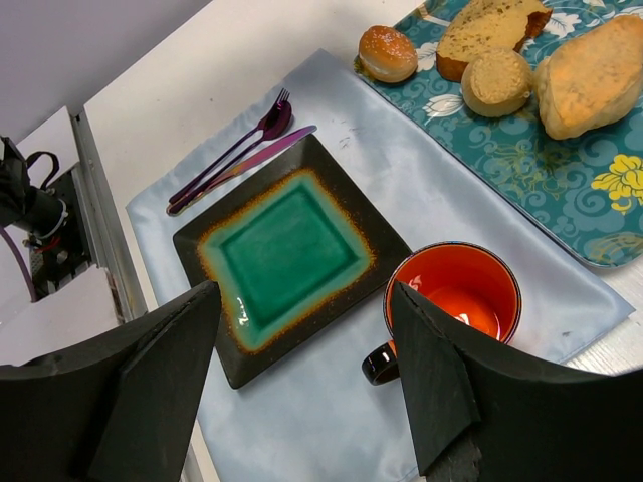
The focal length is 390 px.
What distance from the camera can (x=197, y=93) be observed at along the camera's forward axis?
61.8 centimetres

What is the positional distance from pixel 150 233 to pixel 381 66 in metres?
0.357

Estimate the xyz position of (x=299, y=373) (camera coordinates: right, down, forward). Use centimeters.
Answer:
(-2.0, 11.7, 36.5)

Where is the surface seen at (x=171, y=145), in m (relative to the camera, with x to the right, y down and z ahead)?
(-0.226, -0.153, 0.589)

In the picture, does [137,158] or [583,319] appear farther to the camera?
[137,158]

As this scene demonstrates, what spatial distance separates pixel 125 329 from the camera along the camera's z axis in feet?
0.309

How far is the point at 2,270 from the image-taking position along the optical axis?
2.000ft

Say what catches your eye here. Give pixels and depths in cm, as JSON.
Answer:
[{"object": "cutlery", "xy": [237, 156], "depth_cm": 51.7}, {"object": "cloth", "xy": [331, 422], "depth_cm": 33.6}, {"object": "mug", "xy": [456, 291], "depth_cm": 32.5}, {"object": "tray", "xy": [502, 151], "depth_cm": 38.2}, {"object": "bread", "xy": [483, 30], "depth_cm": 42.1}, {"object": "plate", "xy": [251, 200], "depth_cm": 45.7}]

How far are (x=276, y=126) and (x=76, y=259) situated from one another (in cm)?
33.9

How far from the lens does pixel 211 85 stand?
614 millimetres

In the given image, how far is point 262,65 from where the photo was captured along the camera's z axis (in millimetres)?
587

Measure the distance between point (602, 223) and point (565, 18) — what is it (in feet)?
0.815

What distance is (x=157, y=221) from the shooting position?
1.719ft

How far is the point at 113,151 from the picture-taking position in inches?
25.26

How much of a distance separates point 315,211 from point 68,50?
2.057ft

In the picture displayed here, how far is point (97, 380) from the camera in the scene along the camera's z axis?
0.214 ft

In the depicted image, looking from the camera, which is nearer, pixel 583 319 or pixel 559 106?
pixel 583 319

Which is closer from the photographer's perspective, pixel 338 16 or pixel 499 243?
pixel 499 243
